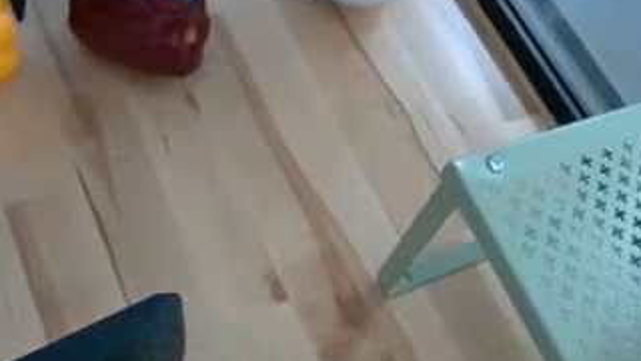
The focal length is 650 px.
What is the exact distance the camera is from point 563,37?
195.4 centimetres

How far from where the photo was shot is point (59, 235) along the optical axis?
1.258ft

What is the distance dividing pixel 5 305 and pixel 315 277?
0.171 metres

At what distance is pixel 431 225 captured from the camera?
33.7 cm

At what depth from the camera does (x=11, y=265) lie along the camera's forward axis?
1.210ft

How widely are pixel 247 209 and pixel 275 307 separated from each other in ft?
0.219

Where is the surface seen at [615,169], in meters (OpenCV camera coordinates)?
(0.155, -0.006, 0.329)

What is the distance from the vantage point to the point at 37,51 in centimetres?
44.1

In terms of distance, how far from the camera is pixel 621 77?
6.343 feet

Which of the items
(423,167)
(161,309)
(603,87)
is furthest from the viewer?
(603,87)

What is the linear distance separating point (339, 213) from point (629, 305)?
0.653ft

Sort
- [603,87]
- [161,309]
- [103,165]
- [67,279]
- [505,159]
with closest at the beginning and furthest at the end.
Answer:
[161,309]
[505,159]
[67,279]
[103,165]
[603,87]

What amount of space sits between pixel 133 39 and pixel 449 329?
267 millimetres

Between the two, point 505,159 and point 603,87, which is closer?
point 505,159

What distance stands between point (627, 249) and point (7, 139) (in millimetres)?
354

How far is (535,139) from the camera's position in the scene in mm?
327

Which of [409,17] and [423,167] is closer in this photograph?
[423,167]

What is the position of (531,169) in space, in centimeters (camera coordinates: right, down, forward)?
(10.5, -0.5, 31.6)

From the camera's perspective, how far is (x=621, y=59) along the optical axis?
1.976 meters

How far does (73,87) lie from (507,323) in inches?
12.64

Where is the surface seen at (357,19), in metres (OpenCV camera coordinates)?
(0.031, -0.128, 0.529)

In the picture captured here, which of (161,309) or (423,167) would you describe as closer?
(161,309)

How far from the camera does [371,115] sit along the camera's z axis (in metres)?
0.483
